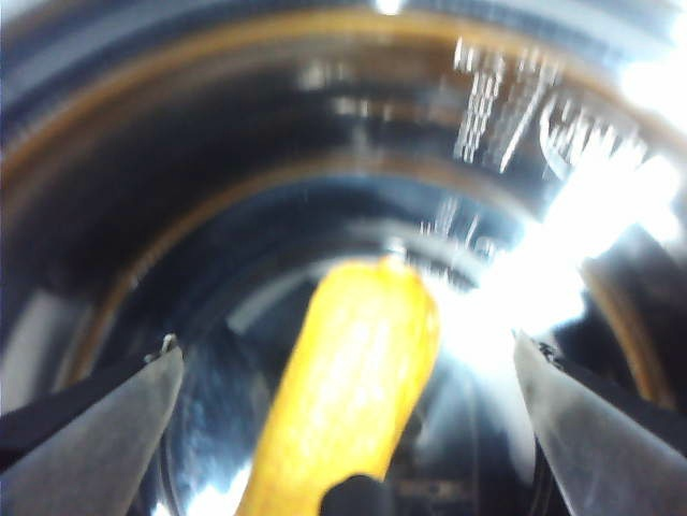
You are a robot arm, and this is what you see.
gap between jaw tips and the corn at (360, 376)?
1.3 centimeters
